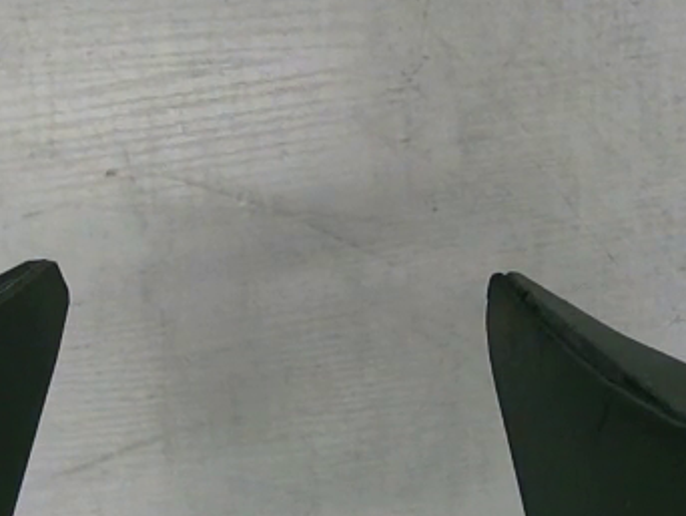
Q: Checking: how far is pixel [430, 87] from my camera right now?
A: Roughly 276 millimetres.
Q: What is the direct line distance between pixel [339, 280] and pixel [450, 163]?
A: Roughly 57 millimetres.
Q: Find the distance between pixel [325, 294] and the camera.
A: Roughly 280 millimetres.
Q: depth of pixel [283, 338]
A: Roughly 280 millimetres.
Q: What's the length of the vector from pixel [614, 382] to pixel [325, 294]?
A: Roughly 190 millimetres.
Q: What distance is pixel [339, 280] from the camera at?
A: Roughly 280 millimetres.
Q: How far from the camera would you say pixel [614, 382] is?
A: Roughly 94 millimetres.
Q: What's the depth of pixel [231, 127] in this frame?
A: Roughly 269 millimetres.
